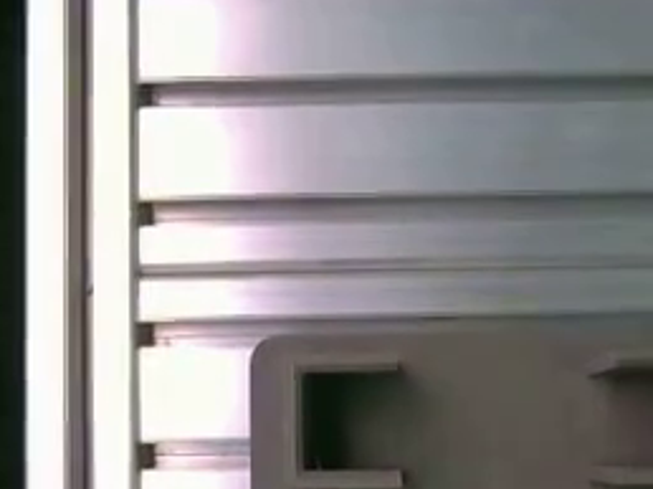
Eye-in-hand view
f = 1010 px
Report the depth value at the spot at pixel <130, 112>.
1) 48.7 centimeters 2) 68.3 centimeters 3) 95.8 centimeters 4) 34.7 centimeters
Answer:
4)
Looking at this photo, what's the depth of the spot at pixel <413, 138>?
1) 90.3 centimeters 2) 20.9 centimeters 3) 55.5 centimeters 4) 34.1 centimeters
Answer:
4)
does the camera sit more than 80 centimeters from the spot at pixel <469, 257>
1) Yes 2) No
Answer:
2)
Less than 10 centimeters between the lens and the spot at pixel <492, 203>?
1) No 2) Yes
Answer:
1)
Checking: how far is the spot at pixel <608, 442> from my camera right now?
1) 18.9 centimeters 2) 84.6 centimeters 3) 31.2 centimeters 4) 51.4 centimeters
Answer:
3)
